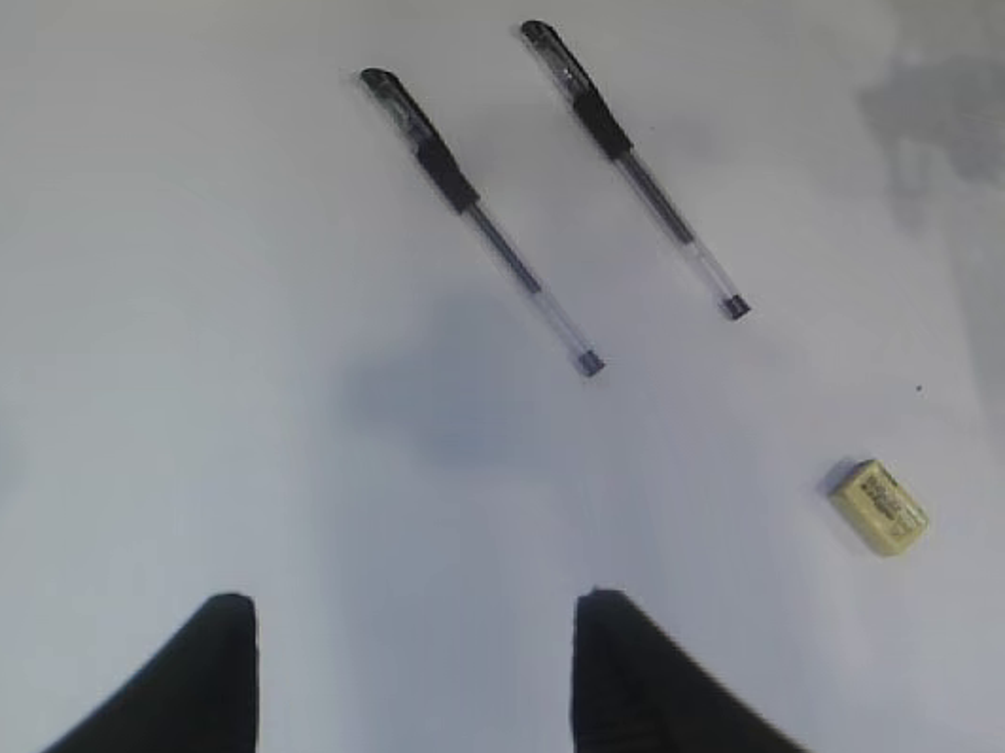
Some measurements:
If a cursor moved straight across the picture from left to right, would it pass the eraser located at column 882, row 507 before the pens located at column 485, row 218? No.
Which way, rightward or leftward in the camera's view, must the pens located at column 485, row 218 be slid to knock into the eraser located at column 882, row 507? Rightward.
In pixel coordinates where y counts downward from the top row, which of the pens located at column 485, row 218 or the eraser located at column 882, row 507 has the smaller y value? The pens.
